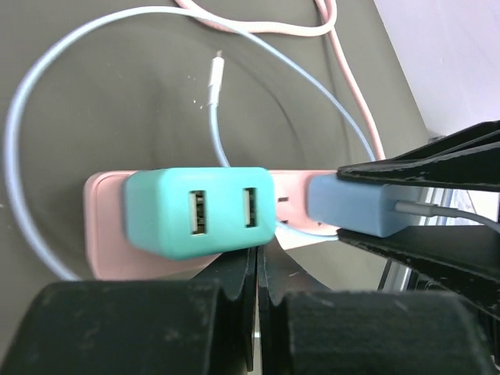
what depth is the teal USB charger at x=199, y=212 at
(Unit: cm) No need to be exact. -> Approximately 9 cm
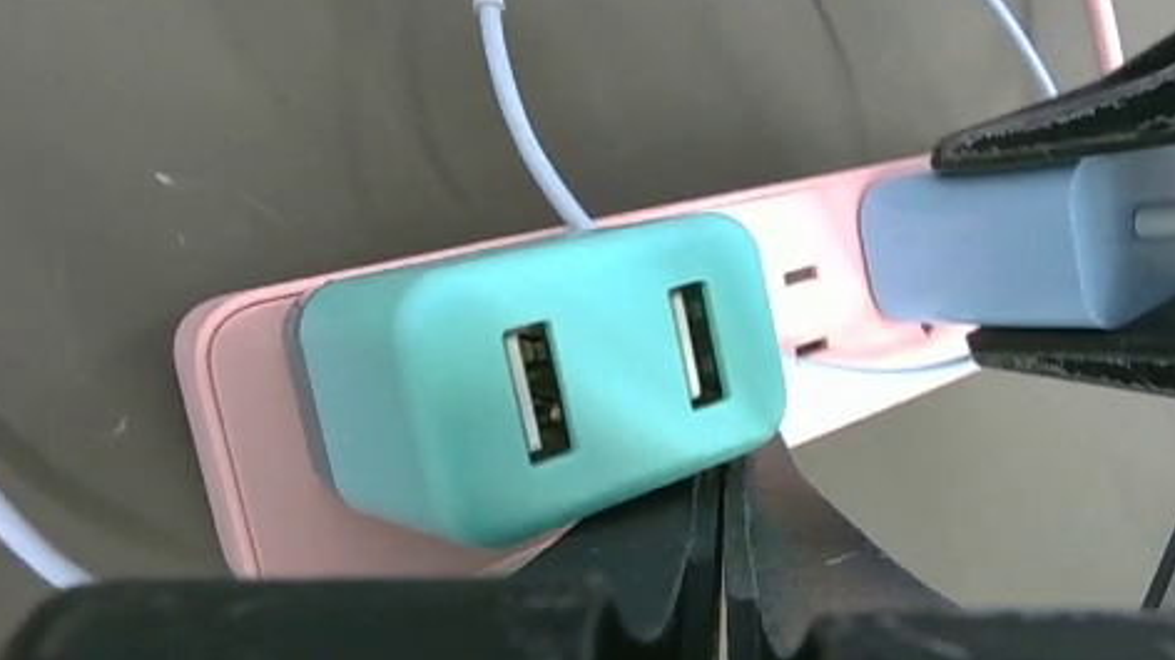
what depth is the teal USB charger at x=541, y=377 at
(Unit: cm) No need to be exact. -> Approximately 9 cm
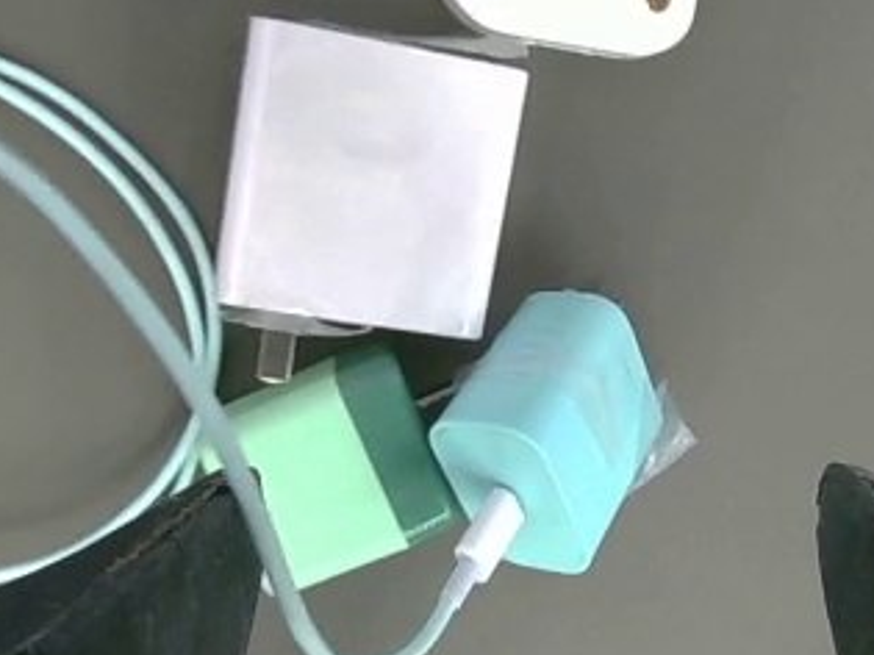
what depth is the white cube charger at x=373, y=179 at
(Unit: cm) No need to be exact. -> Approximately 21 cm
